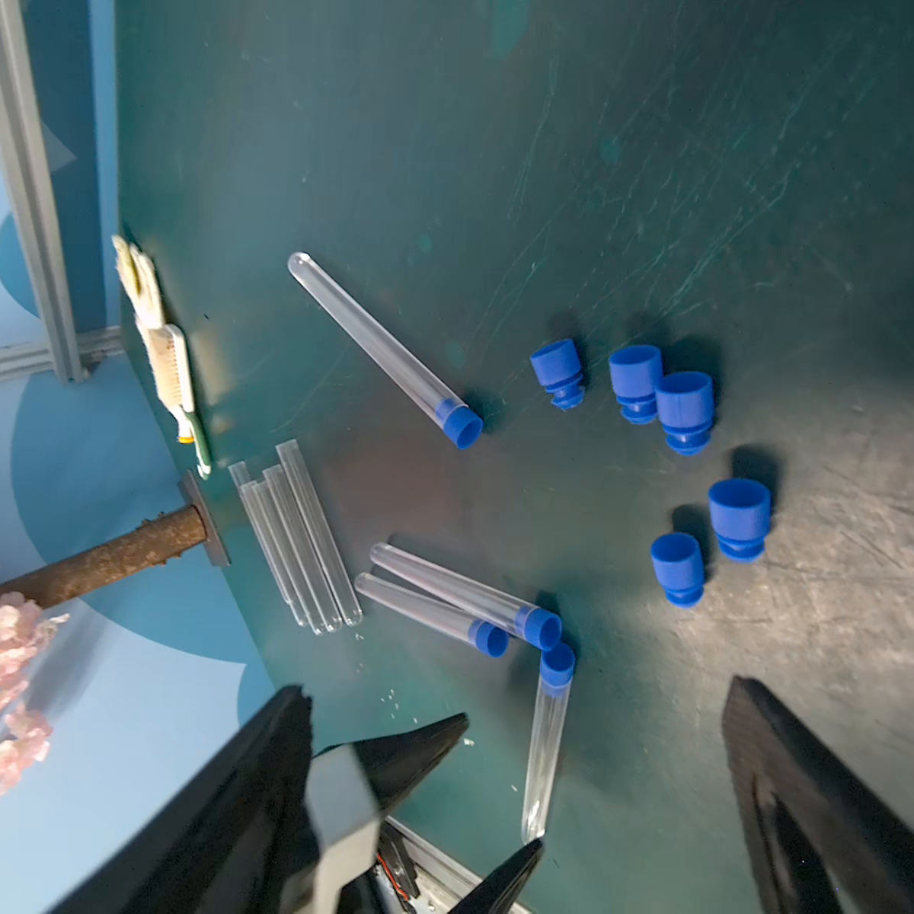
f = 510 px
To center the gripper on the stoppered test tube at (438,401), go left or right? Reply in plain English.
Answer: The stoppered test tube at (438,401) is positioned to the gripper's left.
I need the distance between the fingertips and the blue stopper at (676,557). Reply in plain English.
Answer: The separation between the fingertips and the blue stopper at (676,557) measures 3.4 inches.
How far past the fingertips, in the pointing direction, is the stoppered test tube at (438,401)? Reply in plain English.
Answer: The gripper's remaining advance to be level with the stoppered test tube at (438,401) is 5.9 inches.
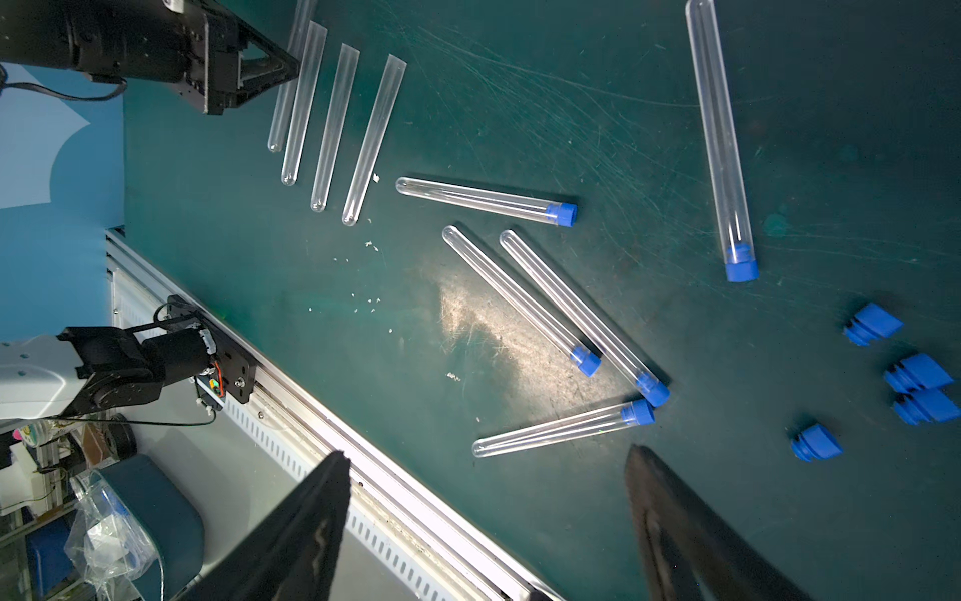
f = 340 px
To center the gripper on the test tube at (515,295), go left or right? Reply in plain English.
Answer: The test tube at (515,295) is positioned to the gripper's right.
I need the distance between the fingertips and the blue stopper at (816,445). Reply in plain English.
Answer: The separation between the fingertips and the blue stopper at (816,445) measures 9.0 inches.
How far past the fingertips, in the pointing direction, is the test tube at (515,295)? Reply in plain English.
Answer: The gripper's remaining advance to be level with the test tube at (515,295) is 7.1 inches.
